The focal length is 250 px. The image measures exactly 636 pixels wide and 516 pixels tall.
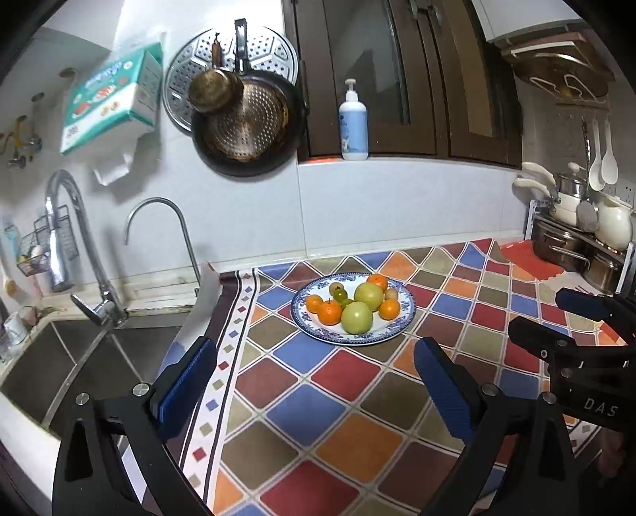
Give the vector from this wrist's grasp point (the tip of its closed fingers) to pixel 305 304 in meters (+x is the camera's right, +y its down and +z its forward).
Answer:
(-0.017, 0.028, 0.307)

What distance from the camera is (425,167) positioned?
48.9cm

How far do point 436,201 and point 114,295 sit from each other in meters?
0.818

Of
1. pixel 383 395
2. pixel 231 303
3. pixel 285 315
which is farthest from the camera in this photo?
pixel 231 303

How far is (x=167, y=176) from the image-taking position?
43.3cm

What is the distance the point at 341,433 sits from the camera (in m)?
0.218

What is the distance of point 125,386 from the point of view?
0.295 metres

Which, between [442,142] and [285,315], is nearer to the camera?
[285,315]

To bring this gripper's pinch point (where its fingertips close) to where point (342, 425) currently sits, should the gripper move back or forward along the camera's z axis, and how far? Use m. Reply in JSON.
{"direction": "forward", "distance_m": 0.097}

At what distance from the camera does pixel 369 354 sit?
32.4 cm

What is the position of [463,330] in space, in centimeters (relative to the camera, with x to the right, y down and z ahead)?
(24.2, 9.8, 33.6)

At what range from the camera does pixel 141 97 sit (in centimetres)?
27.9

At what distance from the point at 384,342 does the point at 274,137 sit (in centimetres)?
39.8

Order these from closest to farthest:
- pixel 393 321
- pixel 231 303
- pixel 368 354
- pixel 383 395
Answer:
pixel 383 395
pixel 368 354
pixel 393 321
pixel 231 303

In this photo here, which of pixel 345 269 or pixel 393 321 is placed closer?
pixel 393 321

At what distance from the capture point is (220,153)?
40.0 cm

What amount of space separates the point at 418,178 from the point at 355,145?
0.166m

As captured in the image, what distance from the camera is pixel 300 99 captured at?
39.7 cm

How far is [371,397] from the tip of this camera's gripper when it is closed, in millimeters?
186

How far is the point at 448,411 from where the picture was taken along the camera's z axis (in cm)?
7.0

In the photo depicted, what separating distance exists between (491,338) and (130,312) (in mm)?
772

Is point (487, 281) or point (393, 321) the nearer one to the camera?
point (393, 321)

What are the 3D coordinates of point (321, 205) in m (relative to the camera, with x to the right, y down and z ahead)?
(0.013, -0.136, 0.506)

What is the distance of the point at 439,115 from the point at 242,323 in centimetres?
68.8

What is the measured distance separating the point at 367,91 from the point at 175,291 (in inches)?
26.89

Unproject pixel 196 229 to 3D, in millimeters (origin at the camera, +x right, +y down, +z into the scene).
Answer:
(-264, -90, 495)

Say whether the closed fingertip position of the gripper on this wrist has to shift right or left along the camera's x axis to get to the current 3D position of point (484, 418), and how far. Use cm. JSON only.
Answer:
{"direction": "right", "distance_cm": 5.2}
